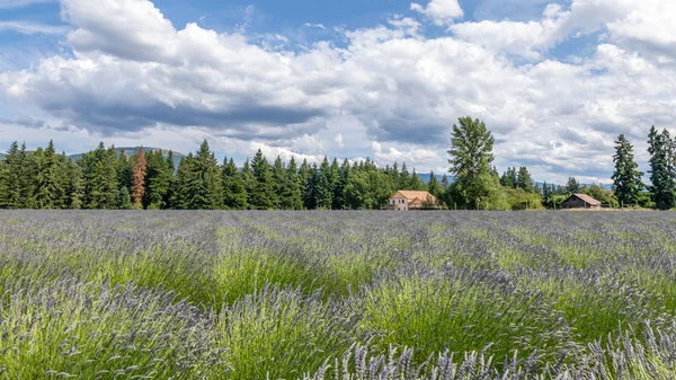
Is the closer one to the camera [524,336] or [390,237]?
[524,336]

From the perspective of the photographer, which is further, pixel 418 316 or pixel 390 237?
pixel 390 237

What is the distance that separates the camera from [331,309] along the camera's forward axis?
286cm

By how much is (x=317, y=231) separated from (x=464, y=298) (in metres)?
7.47

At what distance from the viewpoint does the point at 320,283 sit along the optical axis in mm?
4504

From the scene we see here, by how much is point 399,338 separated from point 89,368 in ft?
6.06

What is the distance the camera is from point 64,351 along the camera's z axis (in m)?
1.72

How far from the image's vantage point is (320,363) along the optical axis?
232cm

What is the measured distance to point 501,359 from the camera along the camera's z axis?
2758 millimetres

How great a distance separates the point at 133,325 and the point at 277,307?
2.65 feet

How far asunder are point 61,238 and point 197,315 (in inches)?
152

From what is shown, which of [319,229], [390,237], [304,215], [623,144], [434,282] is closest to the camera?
[434,282]

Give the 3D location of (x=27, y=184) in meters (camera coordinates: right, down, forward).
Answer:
(-36.94, -0.67, 49.78)

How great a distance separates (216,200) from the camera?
2163 inches

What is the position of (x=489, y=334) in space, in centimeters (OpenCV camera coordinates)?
(102, 97, 281)

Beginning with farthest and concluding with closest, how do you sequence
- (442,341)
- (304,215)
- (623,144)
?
(623,144)
(304,215)
(442,341)

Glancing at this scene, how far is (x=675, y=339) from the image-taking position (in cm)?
230

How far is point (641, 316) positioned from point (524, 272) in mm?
1064

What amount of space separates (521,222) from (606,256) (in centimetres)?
959

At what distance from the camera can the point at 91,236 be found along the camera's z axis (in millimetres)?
6297

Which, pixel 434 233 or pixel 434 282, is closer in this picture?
pixel 434 282

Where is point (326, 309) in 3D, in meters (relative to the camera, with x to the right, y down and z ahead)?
(-0.08, 0.84, 2.93)

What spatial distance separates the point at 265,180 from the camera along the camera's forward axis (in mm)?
61000
